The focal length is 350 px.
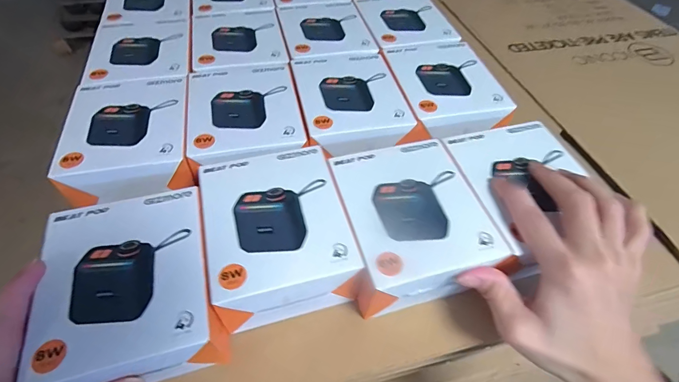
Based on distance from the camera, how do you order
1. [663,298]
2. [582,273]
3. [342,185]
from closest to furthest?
1. [582,273]
2. [342,185]
3. [663,298]

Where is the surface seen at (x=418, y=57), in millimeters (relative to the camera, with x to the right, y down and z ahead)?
(82, -139, 370)

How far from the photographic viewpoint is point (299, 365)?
10.21 inches

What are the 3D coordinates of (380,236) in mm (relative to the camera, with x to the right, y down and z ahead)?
(28, 31, 242)

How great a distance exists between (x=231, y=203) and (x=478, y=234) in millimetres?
174

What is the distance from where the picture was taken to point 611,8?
60.1 cm

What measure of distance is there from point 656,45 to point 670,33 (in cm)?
5.4

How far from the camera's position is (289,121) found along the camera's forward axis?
30.6 cm

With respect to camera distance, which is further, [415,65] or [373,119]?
[415,65]

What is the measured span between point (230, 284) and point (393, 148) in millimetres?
164

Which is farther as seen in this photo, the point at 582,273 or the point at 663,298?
the point at 663,298

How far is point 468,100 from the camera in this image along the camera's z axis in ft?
1.097

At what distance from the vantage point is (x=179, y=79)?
33.2cm

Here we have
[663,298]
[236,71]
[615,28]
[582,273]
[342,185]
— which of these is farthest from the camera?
[615,28]

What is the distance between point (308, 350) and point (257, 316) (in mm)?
50

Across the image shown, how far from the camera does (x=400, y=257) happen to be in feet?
0.767

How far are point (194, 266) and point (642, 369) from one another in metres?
0.281

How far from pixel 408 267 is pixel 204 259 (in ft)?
0.429

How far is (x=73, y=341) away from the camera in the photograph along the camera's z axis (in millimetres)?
188

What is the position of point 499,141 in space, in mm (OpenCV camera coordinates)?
(134, -41, 302)

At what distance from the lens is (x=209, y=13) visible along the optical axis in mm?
404

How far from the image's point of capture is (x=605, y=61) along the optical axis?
50.2cm

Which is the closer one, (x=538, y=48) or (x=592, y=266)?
(x=592, y=266)
